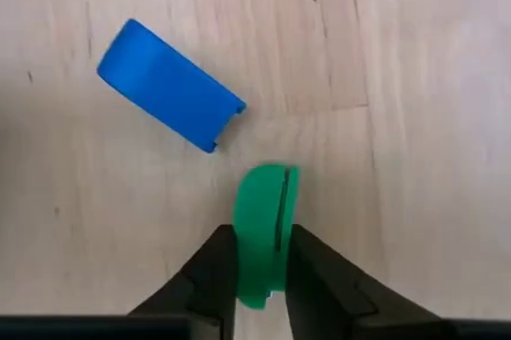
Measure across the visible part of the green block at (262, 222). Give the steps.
Real size ≈ 4.0 cm
Opposite edges: (253, 309), (269, 163)
Size in pixels = √((269 - 253)² + (309 - 163)²) = 147 px
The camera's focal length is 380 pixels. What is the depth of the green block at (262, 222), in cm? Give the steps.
Distance from the camera = focal length × real size / size in pixels = 380 × 4.0 / 147 = 10.3 cm
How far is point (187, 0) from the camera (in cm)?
11.6
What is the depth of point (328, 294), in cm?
6.6
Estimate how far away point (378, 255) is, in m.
0.11
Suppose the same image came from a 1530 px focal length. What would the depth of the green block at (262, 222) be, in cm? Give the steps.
Distance from the camera = focal length × real size / size in pixels = 1530 × 4.0 / 147 = 41.6 cm
